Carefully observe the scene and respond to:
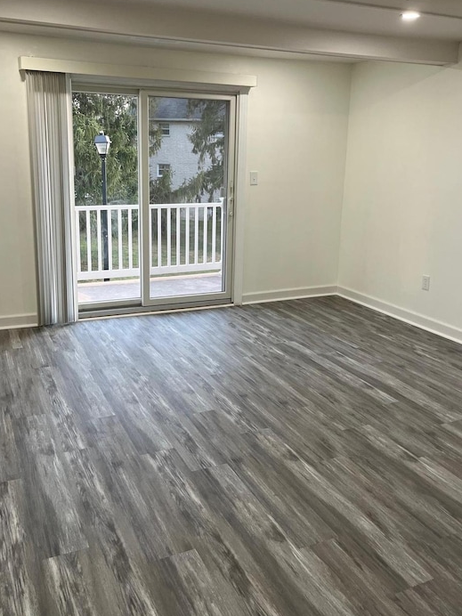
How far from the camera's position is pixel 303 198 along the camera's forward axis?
18.6ft

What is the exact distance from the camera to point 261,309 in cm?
545

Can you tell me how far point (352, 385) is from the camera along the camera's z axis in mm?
3703

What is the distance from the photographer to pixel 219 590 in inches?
77.1

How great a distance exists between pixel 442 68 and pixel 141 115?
258 cm

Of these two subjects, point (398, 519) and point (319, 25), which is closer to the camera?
point (398, 519)

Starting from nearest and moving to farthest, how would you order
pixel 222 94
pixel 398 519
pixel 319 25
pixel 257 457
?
pixel 398 519
pixel 257 457
pixel 319 25
pixel 222 94

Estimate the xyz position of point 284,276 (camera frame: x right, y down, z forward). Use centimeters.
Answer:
(56, -34, 577)

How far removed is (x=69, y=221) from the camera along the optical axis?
15.2 ft

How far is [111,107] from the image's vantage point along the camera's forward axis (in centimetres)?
505

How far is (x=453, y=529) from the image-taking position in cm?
232

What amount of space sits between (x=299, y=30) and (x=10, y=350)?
125 inches

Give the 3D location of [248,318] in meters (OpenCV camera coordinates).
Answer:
(0.17, 0.09, 5.14)

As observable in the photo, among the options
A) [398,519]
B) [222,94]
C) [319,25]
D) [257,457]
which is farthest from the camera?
[222,94]

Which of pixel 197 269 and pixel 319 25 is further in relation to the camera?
pixel 197 269

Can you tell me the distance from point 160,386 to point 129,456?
0.84 m

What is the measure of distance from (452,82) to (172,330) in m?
3.10

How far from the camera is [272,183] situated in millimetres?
5438

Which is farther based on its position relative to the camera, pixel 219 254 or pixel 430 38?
pixel 219 254

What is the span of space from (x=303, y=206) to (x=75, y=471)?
152 inches

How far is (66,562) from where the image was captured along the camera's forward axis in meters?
2.06

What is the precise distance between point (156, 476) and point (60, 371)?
4.80 feet

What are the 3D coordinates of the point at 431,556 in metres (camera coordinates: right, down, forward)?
(0.77, 0.95, 2.16)
